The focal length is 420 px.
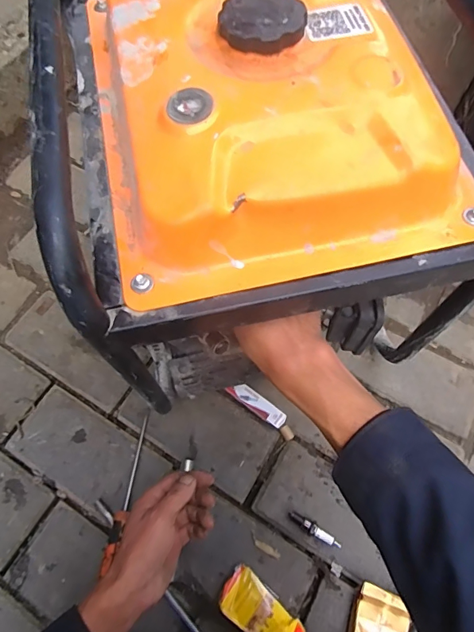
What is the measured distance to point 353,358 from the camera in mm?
692

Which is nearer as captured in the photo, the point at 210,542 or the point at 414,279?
the point at 414,279

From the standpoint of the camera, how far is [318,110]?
1.004 ft

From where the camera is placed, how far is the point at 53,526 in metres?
0.60

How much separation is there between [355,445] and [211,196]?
206 mm

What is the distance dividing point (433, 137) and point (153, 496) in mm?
441

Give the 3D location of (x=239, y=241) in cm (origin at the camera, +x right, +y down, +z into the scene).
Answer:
(0.2, -5.6, 31.4)

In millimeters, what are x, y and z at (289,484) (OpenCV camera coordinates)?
(78, 251, 618)

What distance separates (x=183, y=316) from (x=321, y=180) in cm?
14.1

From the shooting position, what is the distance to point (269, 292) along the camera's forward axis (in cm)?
31.8

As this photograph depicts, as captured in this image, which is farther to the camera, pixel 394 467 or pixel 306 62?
pixel 306 62

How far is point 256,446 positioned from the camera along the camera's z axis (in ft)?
2.09

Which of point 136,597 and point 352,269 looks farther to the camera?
point 136,597

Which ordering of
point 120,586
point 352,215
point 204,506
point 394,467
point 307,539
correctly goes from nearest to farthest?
1. point 394,467
2. point 352,215
3. point 120,586
4. point 204,506
5. point 307,539

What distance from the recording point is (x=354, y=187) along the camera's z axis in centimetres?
30.0

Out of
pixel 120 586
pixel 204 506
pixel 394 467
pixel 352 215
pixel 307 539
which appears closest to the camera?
pixel 394 467

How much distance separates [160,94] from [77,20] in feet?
0.81

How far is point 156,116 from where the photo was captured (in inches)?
12.42

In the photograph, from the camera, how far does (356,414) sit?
1.041 feet

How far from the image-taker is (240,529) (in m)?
0.59

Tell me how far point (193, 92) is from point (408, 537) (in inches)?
13.44

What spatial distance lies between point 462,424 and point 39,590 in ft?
2.17

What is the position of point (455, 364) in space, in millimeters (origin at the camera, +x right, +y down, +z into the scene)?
(365, 81, 697)
